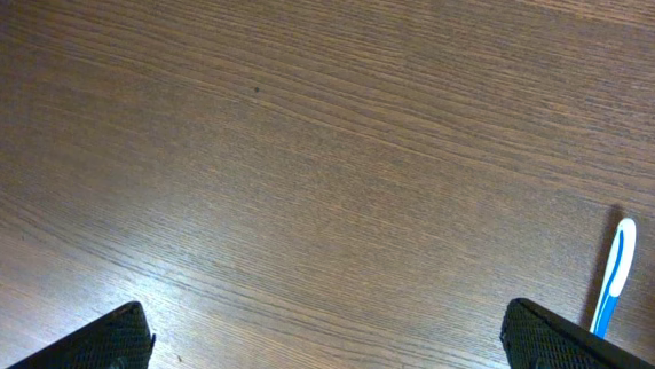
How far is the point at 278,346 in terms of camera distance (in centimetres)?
30.1

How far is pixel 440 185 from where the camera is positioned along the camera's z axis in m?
0.26

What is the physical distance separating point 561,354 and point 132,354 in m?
0.09

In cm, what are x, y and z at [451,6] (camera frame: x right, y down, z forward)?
(8.0, -11.4, 23.8)

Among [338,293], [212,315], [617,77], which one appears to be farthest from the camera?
[212,315]

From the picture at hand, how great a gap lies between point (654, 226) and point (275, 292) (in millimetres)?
262

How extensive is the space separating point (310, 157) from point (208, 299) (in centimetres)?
14.9

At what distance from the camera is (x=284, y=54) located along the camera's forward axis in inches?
10.50

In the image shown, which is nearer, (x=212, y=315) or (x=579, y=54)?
(x=579, y=54)

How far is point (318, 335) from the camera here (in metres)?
0.29

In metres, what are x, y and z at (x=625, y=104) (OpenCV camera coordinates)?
(0.182, -0.049, 0.223)

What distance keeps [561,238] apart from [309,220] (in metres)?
0.17

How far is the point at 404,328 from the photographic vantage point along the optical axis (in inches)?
10.82

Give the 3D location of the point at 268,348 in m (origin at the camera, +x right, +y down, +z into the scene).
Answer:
(-0.048, 0.135, 0.303)

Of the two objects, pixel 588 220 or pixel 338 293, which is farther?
pixel 338 293

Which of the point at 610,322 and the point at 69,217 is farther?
the point at 69,217

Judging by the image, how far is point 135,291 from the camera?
0.33 meters

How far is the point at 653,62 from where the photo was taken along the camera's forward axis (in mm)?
217

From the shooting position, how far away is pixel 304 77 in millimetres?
266

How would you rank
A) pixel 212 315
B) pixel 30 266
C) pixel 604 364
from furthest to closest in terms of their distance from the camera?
1. pixel 30 266
2. pixel 212 315
3. pixel 604 364

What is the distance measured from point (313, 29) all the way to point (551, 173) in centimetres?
18.6

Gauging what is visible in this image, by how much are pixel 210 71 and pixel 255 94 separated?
4.1 centimetres

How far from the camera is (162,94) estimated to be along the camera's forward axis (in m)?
0.29
